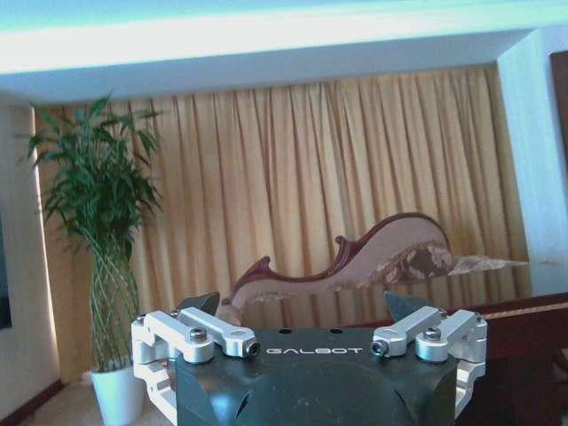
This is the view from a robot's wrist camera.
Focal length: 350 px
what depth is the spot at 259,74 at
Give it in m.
I'd estimate 2.669m.
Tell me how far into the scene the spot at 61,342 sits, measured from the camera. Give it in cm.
The spot at 61,342 sits about 284.8cm away.
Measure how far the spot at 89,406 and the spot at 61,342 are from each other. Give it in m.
That's roughly 0.667m.
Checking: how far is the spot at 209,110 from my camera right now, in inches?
It's about 120.3in away.
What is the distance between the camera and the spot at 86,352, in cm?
It's roughly 293.6cm from the lens.
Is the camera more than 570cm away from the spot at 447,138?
no
